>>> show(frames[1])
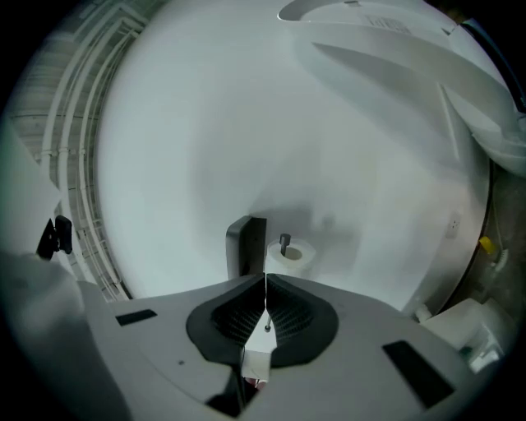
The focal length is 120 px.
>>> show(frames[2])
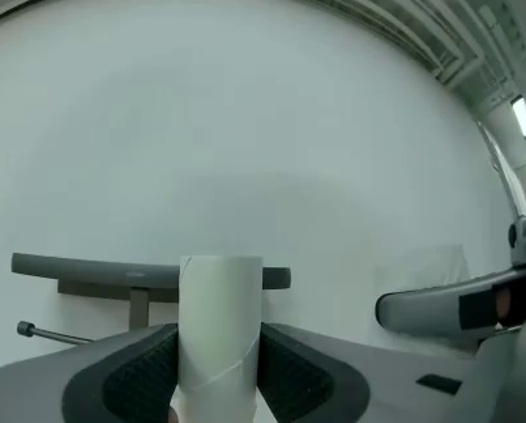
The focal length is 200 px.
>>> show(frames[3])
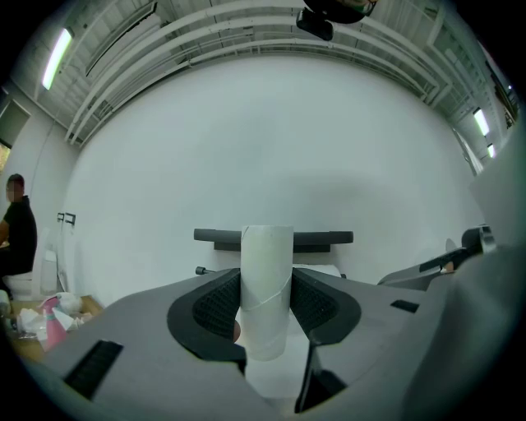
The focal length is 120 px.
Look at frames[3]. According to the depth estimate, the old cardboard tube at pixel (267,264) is 8 cm from the camera.
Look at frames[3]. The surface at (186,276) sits 28 cm from the camera.
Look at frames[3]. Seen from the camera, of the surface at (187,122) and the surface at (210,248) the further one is the surface at (187,122).
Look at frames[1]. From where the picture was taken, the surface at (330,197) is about 24 cm away.
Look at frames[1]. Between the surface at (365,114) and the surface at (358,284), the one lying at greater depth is the surface at (358,284).
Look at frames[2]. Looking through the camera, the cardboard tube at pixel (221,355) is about 7 cm away.
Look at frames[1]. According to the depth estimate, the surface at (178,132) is 28 cm from the camera.
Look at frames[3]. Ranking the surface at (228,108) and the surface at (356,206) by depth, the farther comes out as the surface at (228,108).
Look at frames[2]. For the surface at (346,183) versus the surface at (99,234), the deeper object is the surface at (346,183).
